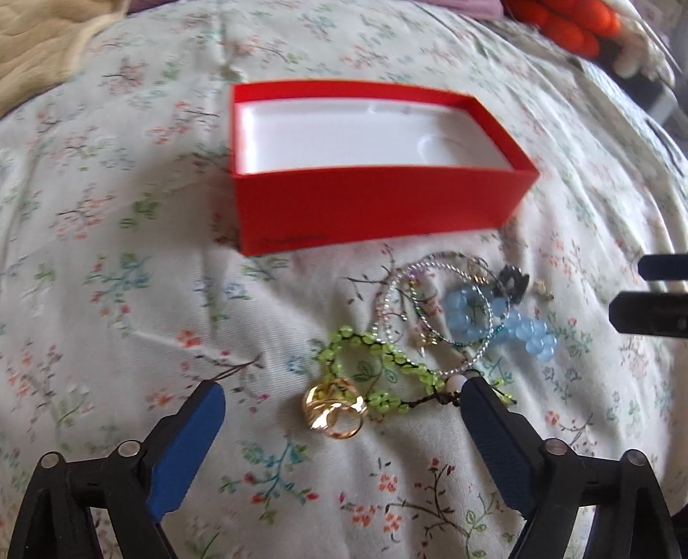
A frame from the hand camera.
farther from camera: pixel x=348, y=139 than pixel x=210, y=505? Answer in JSON.
Answer:
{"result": true}
How far apart, point to point, are pixel x=343, y=27 and pixel x=505, y=385? In centimeters, please. Answer in JSON.
Answer:
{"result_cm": 40.5}
Given pixel x=343, y=27 and pixel x=404, y=167, return the one farther from the camera. Answer in JSON.
Answer:
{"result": "pixel x=343, y=27"}
Find the depth of pixel x=505, y=385. In centimeters, please. Answer in JSON.
Answer:
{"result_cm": 15.8}
